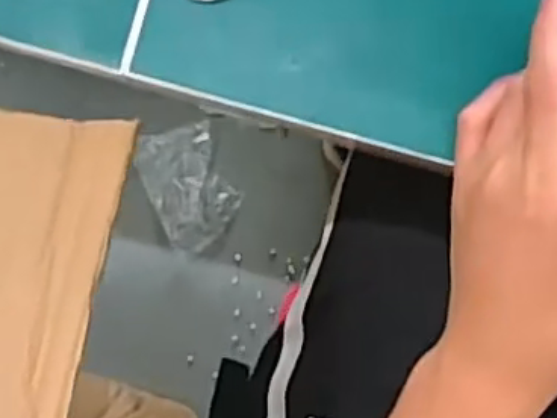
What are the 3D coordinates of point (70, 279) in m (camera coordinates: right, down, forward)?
(-0.097, 0.033, 0.421)

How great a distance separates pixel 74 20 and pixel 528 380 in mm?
249

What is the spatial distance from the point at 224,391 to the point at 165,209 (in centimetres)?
48.6

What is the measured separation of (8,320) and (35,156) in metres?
0.085

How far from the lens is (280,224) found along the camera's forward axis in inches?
44.04

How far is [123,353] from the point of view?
43.26 inches

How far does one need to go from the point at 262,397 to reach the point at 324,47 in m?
0.314

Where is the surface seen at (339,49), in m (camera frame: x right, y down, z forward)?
(0.028, -0.072, 0.386)

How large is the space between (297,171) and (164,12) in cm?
72.6

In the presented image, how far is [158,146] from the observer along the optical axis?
110.1 centimetres

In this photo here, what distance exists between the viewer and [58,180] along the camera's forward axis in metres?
0.451

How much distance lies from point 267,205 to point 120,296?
0.212 meters

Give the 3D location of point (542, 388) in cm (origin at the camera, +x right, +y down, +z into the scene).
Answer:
(10.6, 7.2, 34.1)

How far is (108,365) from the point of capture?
108.9 centimetres

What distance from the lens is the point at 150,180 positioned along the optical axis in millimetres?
1100

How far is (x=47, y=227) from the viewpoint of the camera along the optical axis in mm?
438

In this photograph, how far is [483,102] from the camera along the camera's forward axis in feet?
1.198

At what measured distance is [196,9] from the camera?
0.384m
